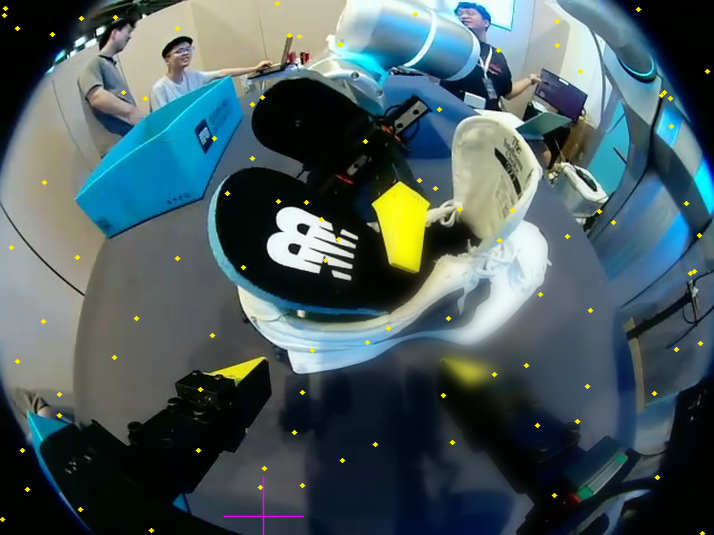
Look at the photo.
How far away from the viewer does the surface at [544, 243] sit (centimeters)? Approximately 18.4 centimeters.
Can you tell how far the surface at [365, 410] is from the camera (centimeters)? Approximately 17.3 centimeters.
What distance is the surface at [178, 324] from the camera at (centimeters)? Approximately 21.2 centimeters.
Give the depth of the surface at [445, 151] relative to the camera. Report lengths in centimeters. Approximately 35.7 centimeters.
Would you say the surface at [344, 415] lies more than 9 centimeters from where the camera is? Yes.
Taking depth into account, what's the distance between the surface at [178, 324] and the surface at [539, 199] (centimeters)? Approximately 56.5 centimeters.
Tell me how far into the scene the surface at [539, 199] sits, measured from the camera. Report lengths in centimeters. Approximately 30.3 centimeters.
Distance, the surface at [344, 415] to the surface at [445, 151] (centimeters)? Approximately 41.7 centimeters.
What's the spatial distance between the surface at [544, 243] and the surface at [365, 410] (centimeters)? Approximately 23.8 centimeters.
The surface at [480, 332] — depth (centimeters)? Approximately 18.5 centimeters.
